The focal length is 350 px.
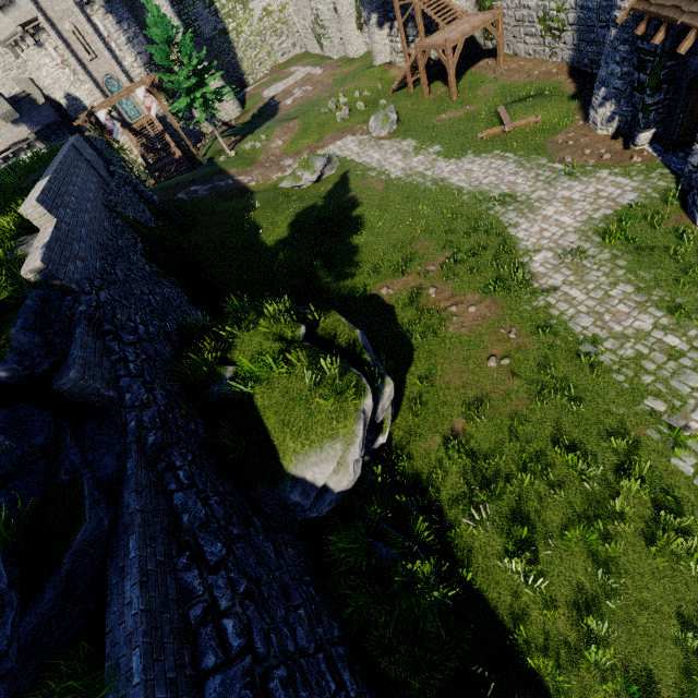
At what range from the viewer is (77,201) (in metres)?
12.2

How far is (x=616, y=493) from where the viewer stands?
7500 millimetres

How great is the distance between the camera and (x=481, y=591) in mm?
7273

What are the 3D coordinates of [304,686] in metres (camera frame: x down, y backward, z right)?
(5.16, -5.34, -0.68)

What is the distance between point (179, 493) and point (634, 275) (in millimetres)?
13425

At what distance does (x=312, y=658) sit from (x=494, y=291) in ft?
36.4

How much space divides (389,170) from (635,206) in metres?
12.6

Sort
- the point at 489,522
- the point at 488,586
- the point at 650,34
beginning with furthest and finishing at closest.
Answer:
the point at 650,34, the point at 489,522, the point at 488,586

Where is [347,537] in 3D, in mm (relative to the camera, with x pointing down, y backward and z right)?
(3982, -7387, -35)

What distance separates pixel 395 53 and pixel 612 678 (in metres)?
39.8

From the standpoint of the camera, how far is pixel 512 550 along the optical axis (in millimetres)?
7289

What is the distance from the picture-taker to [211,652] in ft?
15.9

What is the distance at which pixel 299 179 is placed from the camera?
76.0ft

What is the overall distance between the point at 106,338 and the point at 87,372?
5.43 ft

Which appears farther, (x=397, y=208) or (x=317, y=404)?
(x=397, y=208)

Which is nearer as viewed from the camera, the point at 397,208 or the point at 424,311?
the point at 424,311

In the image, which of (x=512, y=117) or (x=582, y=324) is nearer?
(x=582, y=324)

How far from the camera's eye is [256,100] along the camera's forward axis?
1684 inches

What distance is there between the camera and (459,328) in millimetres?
11680

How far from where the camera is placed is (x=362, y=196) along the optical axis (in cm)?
1975

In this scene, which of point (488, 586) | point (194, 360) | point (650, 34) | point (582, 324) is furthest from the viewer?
point (650, 34)

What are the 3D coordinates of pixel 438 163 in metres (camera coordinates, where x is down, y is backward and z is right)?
(-10.16, -19.06, 4.91)

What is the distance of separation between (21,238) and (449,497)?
13.7 meters
